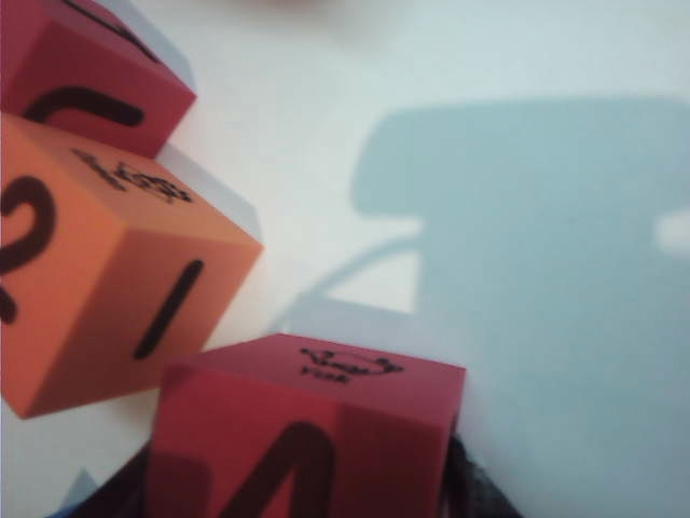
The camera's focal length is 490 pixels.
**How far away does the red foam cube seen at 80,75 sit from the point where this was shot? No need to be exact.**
5 inches

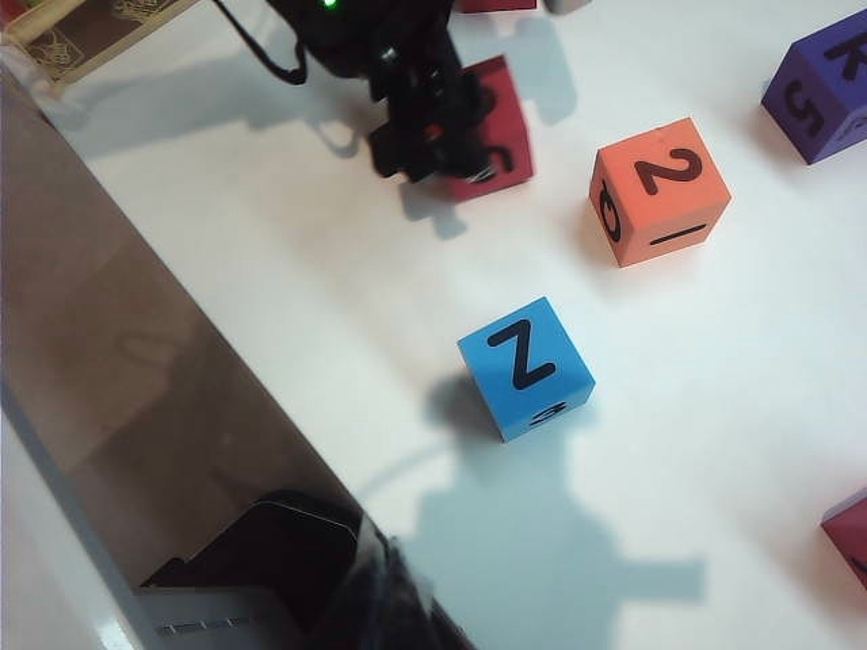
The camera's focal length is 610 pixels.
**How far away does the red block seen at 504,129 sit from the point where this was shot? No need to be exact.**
13 inches

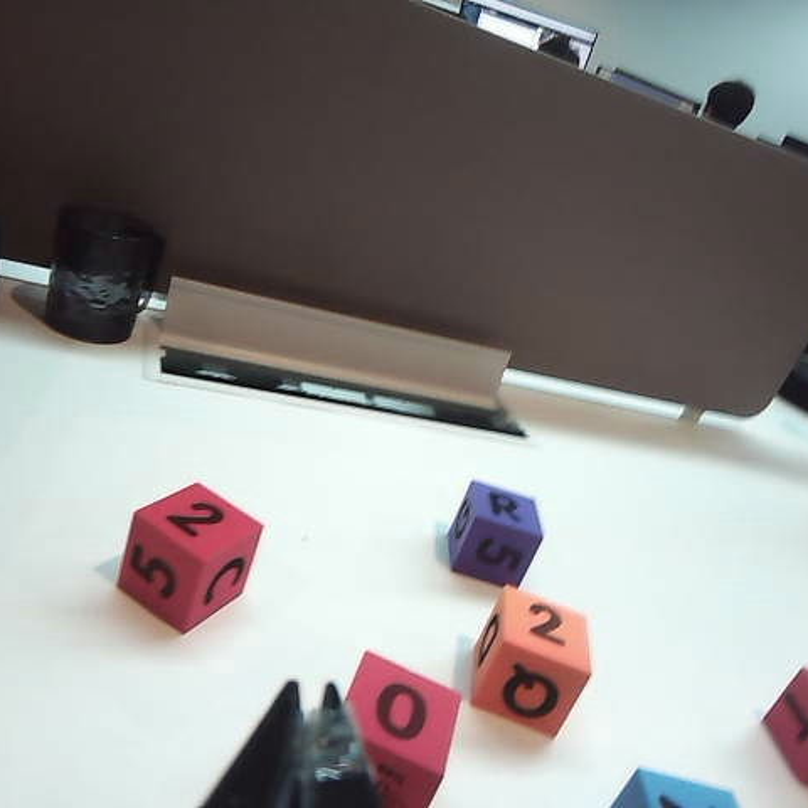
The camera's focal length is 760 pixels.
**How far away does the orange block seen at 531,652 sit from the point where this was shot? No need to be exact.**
16 inches

